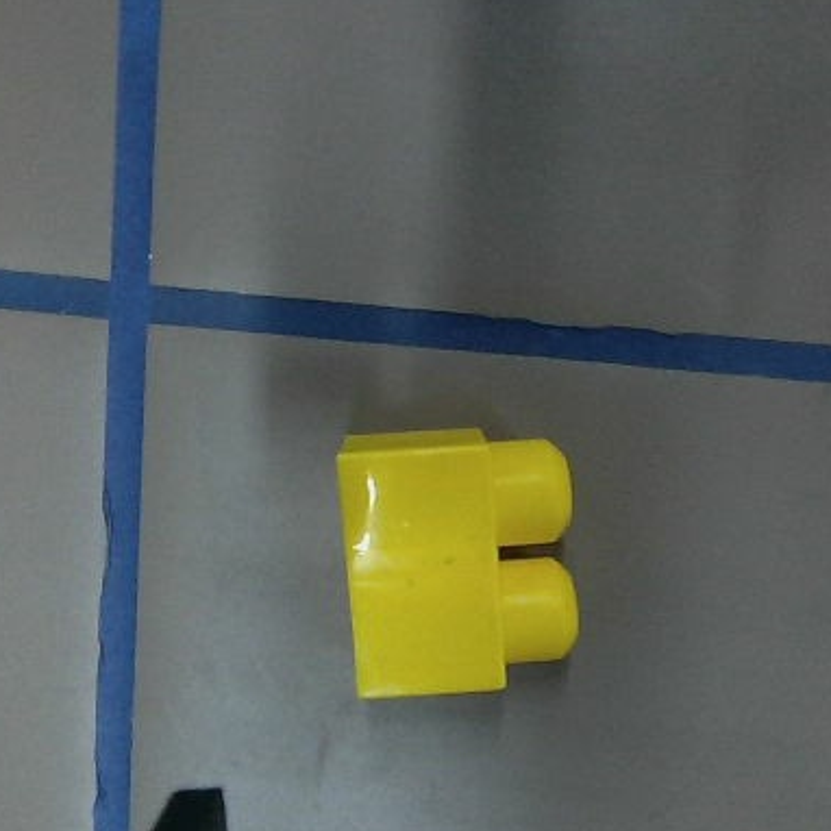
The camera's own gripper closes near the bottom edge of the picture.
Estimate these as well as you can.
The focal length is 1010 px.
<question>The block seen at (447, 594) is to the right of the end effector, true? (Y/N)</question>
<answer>N</answer>
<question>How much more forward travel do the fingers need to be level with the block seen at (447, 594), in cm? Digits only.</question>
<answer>8.7</answer>
